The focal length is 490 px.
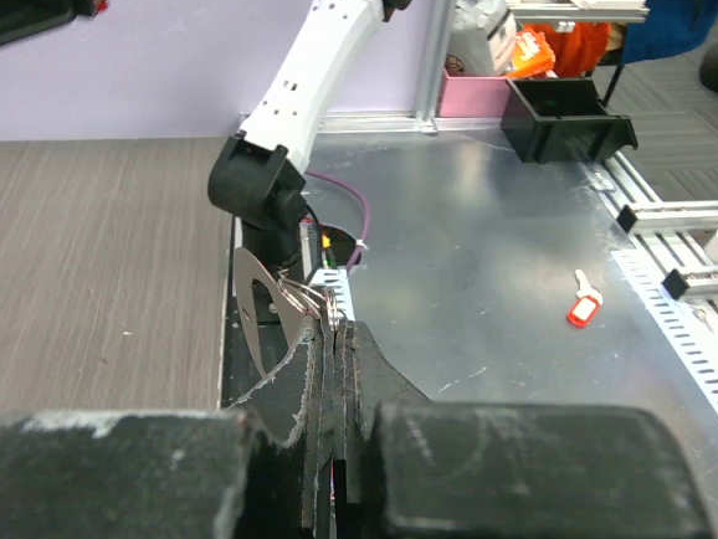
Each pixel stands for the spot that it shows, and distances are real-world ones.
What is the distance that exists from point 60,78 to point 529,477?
0.818 meters

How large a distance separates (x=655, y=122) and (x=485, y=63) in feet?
7.002

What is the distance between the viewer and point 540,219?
0.648 m

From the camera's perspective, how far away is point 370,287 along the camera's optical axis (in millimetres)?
549

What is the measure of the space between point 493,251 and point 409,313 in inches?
5.92

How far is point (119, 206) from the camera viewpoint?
610 mm

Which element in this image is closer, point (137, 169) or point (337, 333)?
point (337, 333)

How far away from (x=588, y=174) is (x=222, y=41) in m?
0.557

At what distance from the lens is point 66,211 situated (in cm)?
59.7

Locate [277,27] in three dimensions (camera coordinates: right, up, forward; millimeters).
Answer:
(-113, 334, 669)

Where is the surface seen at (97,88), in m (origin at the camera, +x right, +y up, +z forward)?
(-0.375, 0.259, 0.686)

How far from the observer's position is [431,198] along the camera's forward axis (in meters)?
0.662

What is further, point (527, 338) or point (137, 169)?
point (137, 169)

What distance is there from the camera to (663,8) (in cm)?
118.1

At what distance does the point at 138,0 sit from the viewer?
2.020ft

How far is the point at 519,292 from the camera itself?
559 mm

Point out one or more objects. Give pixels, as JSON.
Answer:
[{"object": "grey oval metal keyring", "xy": [251, 304]}]

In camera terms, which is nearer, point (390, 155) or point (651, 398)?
point (651, 398)
